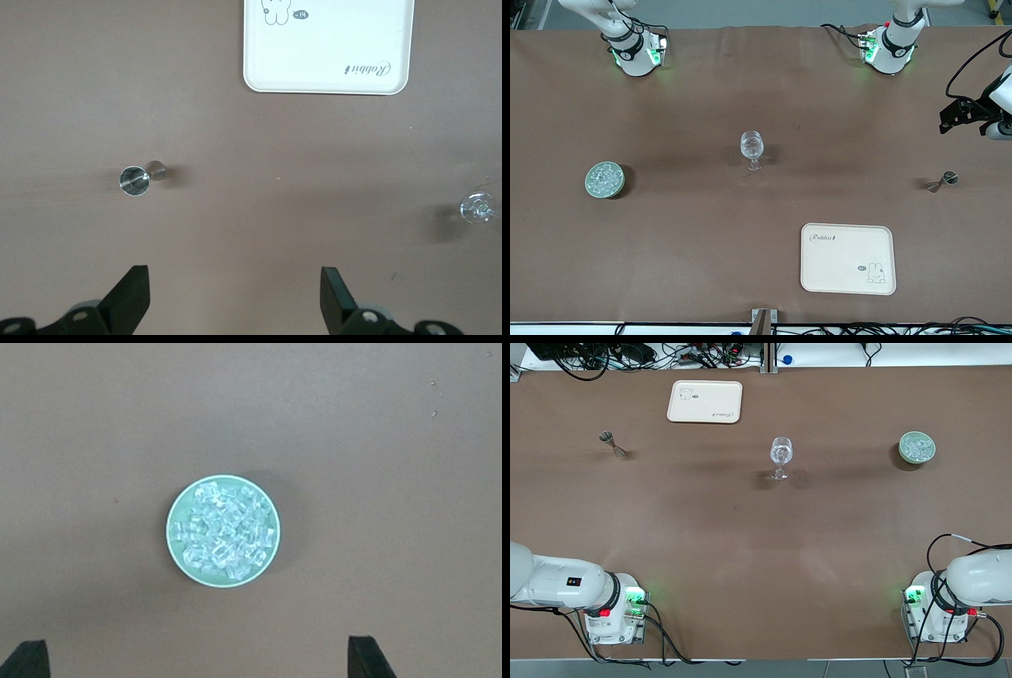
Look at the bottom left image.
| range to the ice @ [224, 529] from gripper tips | 17.5 in |
